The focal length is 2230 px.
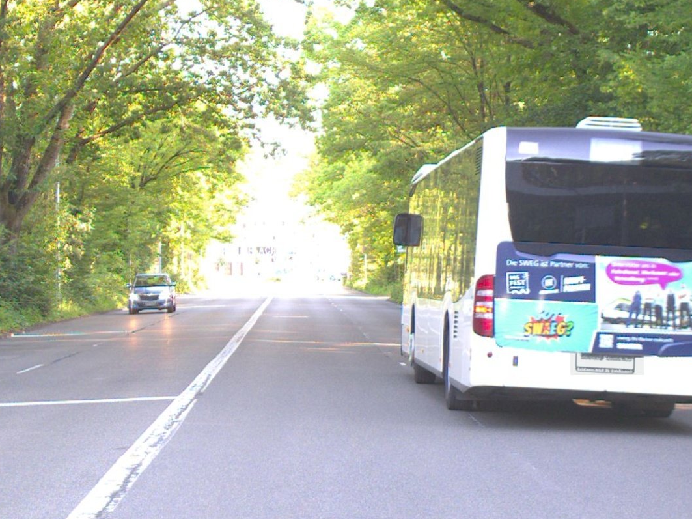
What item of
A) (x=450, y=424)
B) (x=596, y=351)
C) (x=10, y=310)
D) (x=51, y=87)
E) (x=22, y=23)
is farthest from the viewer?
(x=51, y=87)

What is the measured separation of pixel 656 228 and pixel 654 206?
194 mm

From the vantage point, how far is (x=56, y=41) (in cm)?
6830

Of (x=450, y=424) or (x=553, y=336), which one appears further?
(x=450, y=424)

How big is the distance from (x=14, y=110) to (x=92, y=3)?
5.06 meters

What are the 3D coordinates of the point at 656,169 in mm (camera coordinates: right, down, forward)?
(2842, -816, 20502)

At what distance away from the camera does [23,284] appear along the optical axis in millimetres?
64469

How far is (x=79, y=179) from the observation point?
72.3 metres

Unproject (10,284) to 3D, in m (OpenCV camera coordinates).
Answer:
(-9.69, 0.71, 64.07)

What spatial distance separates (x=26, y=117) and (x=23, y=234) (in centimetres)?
356

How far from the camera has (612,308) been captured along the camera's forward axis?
807 inches

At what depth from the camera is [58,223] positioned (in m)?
72.5

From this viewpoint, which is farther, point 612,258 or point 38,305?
point 38,305

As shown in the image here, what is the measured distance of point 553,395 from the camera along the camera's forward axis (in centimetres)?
2085

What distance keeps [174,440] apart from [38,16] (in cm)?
4464

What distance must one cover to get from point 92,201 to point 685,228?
58.2 meters

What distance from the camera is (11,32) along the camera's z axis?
62775 mm

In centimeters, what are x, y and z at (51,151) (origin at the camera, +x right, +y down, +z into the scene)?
(-901, -329, 6808)

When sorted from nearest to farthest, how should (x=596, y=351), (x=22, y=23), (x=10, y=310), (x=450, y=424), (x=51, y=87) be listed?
(x=596, y=351), (x=450, y=424), (x=10, y=310), (x=22, y=23), (x=51, y=87)

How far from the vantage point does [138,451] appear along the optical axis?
18.0m

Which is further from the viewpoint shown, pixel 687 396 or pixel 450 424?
pixel 450 424

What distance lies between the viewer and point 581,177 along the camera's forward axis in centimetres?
2045

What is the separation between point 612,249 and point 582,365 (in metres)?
1.09
